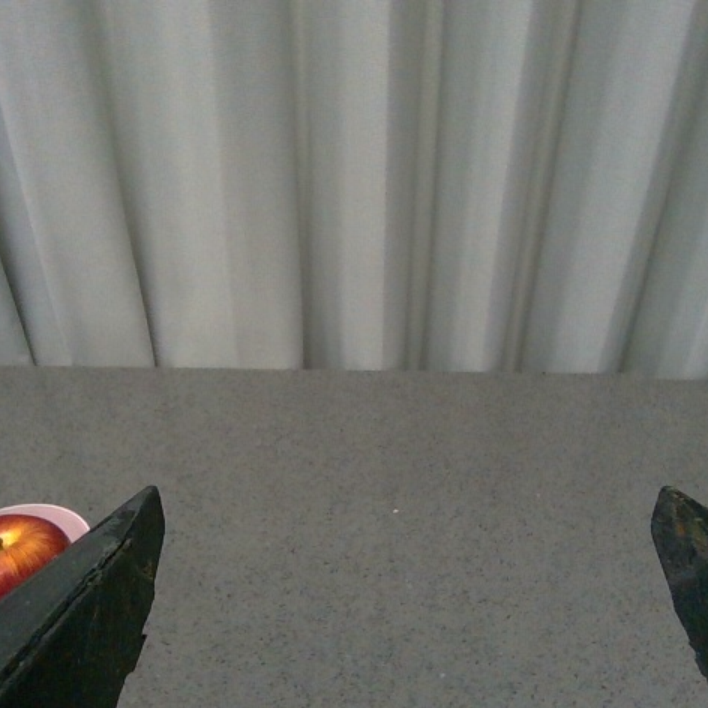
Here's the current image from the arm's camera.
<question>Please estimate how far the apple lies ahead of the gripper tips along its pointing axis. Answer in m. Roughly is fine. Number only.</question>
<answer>0.17</answer>
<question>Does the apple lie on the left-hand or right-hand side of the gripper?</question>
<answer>left</answer>
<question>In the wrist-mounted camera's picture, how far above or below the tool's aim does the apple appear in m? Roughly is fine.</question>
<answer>0.20 down</answer>
